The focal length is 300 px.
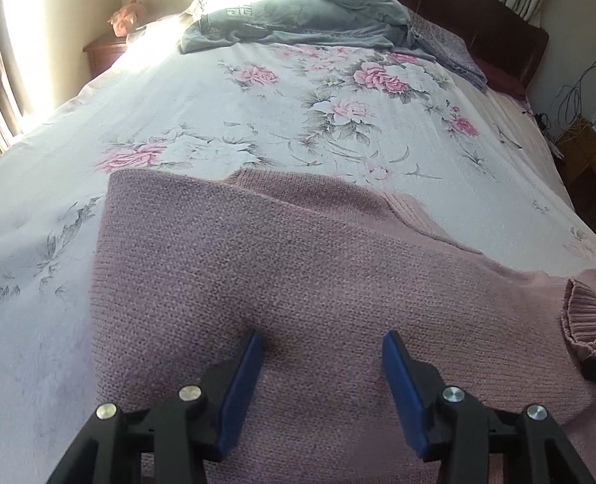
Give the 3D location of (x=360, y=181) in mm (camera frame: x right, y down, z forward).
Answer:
(89, -89, 418)

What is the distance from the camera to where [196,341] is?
0.101 m

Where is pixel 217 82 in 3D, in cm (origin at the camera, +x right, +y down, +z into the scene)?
(-17.0, -33.2, 53.4)

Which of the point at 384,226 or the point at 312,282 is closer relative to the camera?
the point at 312,282

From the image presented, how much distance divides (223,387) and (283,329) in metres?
0.042

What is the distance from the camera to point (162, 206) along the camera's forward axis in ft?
0.427

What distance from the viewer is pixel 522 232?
40.0 cm

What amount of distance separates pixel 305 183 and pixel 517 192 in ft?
1.823

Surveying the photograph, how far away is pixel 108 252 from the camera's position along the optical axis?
4.40 inches

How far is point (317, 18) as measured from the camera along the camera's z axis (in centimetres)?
72.7

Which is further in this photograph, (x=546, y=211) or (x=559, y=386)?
(x=546, y=211)

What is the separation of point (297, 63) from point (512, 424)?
0.802 m

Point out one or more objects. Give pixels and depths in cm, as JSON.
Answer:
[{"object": "floral bedspread", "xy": [273, 110], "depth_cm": 53.2}, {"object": "pink sweater", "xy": [297, 264], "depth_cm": 13.6}]

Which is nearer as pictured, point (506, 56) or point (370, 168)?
point (370, 168)

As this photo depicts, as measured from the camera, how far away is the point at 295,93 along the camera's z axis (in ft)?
1.932

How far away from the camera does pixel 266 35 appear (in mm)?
683

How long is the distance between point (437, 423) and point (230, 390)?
0.060m

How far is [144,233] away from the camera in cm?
12.0
